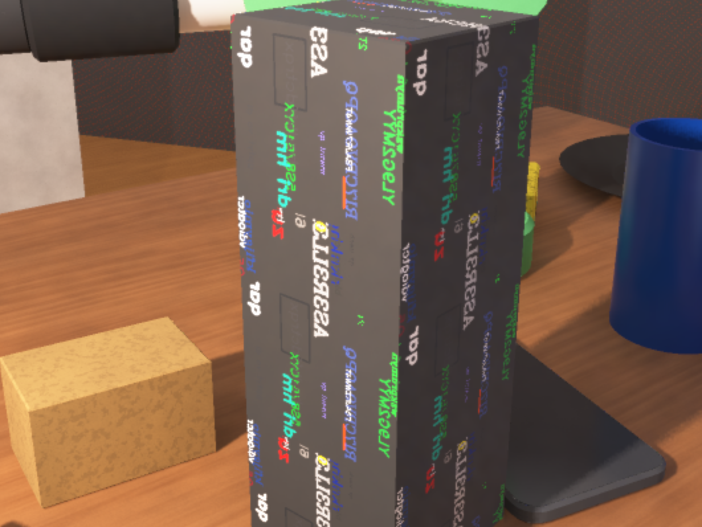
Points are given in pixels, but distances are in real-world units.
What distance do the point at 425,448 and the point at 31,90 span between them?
1532mm

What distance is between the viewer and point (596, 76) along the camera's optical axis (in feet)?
9.050

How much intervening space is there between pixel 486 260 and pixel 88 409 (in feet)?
0.566

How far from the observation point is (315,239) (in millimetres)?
300

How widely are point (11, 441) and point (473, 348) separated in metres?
0.218

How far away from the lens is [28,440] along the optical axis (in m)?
0.386

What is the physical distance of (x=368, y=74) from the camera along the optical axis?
26.5cm

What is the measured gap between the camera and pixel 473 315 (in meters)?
0.320

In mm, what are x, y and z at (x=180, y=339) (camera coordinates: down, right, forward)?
(33, -73, 423)

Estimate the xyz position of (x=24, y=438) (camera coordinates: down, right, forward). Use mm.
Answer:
(69, -129, 393)

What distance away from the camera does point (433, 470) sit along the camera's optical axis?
0.327m

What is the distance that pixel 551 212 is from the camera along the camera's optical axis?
2.305 feet

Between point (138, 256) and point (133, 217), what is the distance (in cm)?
7.2

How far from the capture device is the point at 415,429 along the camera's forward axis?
1.017ft

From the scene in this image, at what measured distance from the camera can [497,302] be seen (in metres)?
0.330

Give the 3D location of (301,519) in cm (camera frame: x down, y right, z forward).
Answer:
(9.2, -1.7, 34.9)
